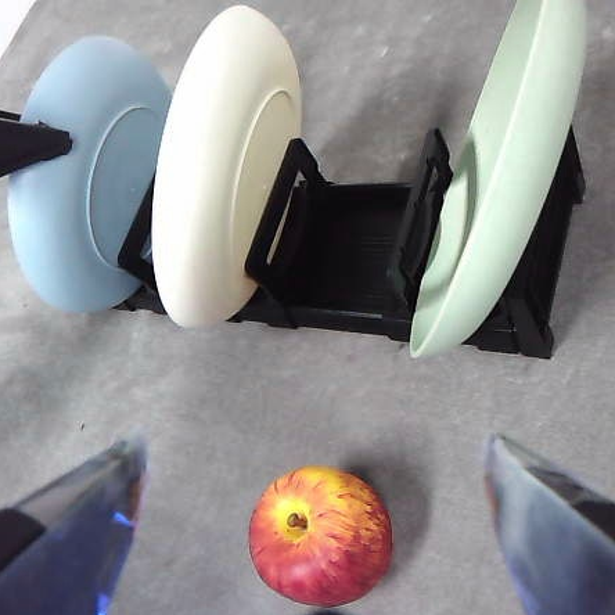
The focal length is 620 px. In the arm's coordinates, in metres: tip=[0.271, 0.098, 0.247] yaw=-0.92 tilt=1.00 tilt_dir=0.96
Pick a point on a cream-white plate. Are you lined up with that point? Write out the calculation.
Cream-white plate: pixel (226, 154)
Going straight down, the gripper lands at: (512, 612)
Offset right in the picture ≈ -0.085 m
Offset up in the picture ≈ 0.199 m
Picture right, in the arm's axes = (cos(yaw), sin(yaw)) = (cos(-0.92), sin(-0.92)) = (0.606, -0.796)
Picture up, in the arm's axes = (-sin(yaw), cos(yaw)) = (0.796, 0.606)
Move = offset right × picture right + offset up × picture up = -0.085 × (0.606, -0.796) + 0.199 × (0.796, 0.606) = (0.107, 0.188) m
New position = tip + move = (0.271, 0.098) + (0.107, 0.188) = (0.378, 0.286) m
Length of the move = √(0.107² + 0.188²) = 0.216 m
Lined up (within 0.02 m)? 0.216 ≥ 0.02, so no
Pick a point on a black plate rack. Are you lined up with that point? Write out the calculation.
Black plate rack: pixel (346, 250)
Going straight down, the gripper lands at: (512, 612)
Offset right in the picture ≈ -0.077 m
Offset up in the picture ≈ 0.246 m
Picture right, in the arm's axes = (cos(yaw), sin(yaw)) = (cos(-0.92), sin(-0.92)) = (0.606, -0.796)
Picture up, in the arm's axes = (-sin(yaw), cos(yaw)) = (0.796, 0.606)
Move = offset right × picture right + offset up × picture up = -0.077 × (0.606, -0.796) + 0.246 × (0.796, 0.606) = (0.149, 0.210) m
New position = tip + move = (0.271, 0.098) + (0.149, 0.210) = (0.420, 0.308) m
Length of the move = √(0.149² + 0.210²) = 0.257 m
Lined up (within 0.02 m)? 0.257 ≥ 0.02, so no
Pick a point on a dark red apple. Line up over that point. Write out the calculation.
Dark red apple: pixel (320, 538)
Going straight down, the gripper lands at: (512, 612)
Offset right in the picture ≈ -0.077 m
Offset up in the picture ≈ 0.029 m
Picture right, in the arm's axes = (cos(yaw), sin(yaw)) = (cos(-0.92), sin(-0.92)) = (0.606, -0.796)
Picture up, in the arm's axes = (-sin(yaw), cos(yaw)) = (0.796, 0.606)
Move = offset right × picture right + offset up × picture up = -0.077 × (0.606, -0.796) + 0.029 × (0.796, 0.606) = (-0.024, 0.079) m
New position = tip + move = (0.271, 0.098) + (-0.024, 0.079) = (0.247, 0.177) m
Length of the move = √((-0.024)² + 0.079²) = 0.083 m
Lined up already (within 0.02 m)? 0.083 ≥ 0.02, so no
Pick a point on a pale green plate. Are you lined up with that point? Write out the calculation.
Pale green plate: pixel (507, 165)
Going straight down, the gripper lands at: (512, 612)
Offset right in the picture ≈ 0.048 m
Offset up in the picture ≈ 0.123 m
Picture right, in the arm's axes = (cos(yaw), sin(yaw)) = (cos(-0.92), sin(-0.92)) = (0.606, -0.796)
Picture up, in the arm's axes = (-sin(yaw), cos(yaw)) = (0.796, 0.606)
Move = offset right × picture right + offset up × picture up = 0.048 × (0.606, -0.796) + 0.123 × (0.796, 0.606) = (0.127, 0.036) m
New position = tip + move = (0.271, 0.098) + (0.127, 0.036) = (0.398, 0.134) m
Length of the move = √(0.127² + 0.036²) = 0.132 m
Lined up (within 0.02 m)? 0.132 ≥ 0.02, so no
